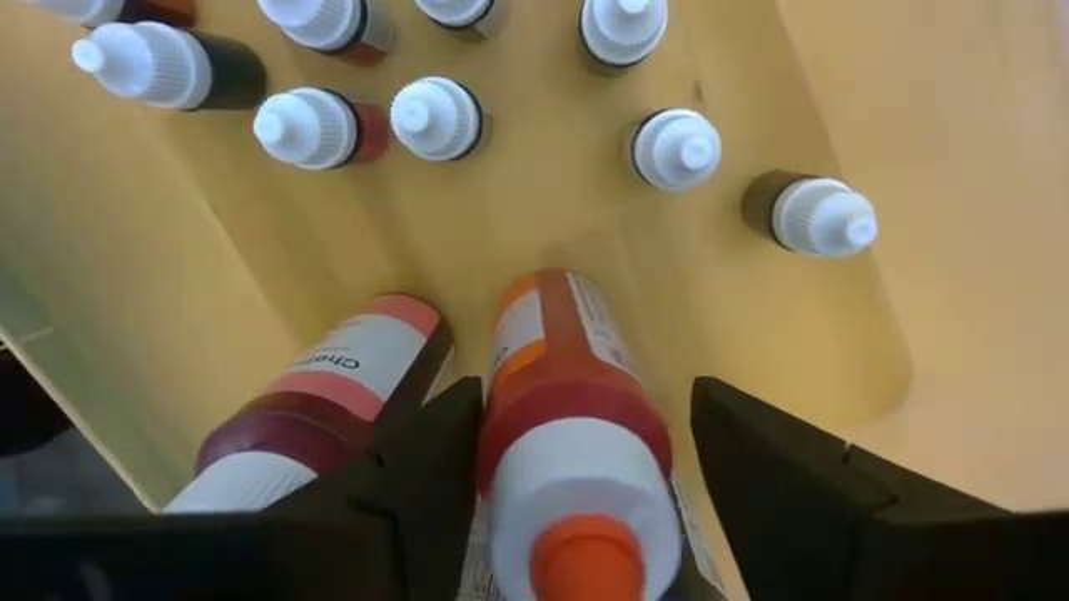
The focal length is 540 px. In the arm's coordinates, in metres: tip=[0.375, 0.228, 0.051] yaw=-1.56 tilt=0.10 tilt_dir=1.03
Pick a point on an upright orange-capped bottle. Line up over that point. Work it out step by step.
Upright orange-capped bottle: pixel (568, 401)
Spot straight below the gripper: (588, 394)
Gap right in the picture ~ -0.003 m
Gap up in the picture ~ 0.011 m
Picture right, in the arm's axes = (cos(yaw), sin(yaw)) = (cos(-1.56), sin(-1.56)) = (0.011, -1.000)
Picture up, in the arm's axes = (-sin(yaw), cos(yaw)) = (1.000, 0.011)
Move = gap right * picture right + gap up * picture up = -0.003 * (0.011, -1.000) + 0.011 * (1.000, 0.011) = (0.011, 0.003) m
Target = tip + move = (0.375, 0.228) + (0.011, 0.003) = (0.386, 0.231) m
Length of the move = sqrt(0.011**2 + 0.003**2) = 0.011 m
Lined up to begin with (within 0.02 m)? 0.011 < 0.02, so yes
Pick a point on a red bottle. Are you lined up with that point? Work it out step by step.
Red bottle: pixel (319, 401)
Spot straight below the gripper: (588, 394)
Gap right in the picture ~ -0.052 m
Gap up in the picture ~ 0.001 m
Picture right, in the arm's axes = (cos(yaw), sin(yaw)) = (cos(-1.56), sin(-1.56)) = (0.011, -1.000)
Picture up, in the arm's axes = (-sin(yaw), cos(yaw)) = (1.000, 0.011)
Move = gap right * picture right + gap up * picture up = -0.052 * (0.011, -1.000) + 0.001 * (1.000, 0.011) = (0.000, 0.052) m
Target = tip + move = (0.375, 0.228) + (0.000, 0.052) = (0.375, 0.280) m
Length of the move = sqrt(0.000**2 + 0.052**2) = 0.052 m
Lined up (within 0.02 m)? 0.052 >= 0.02, so no
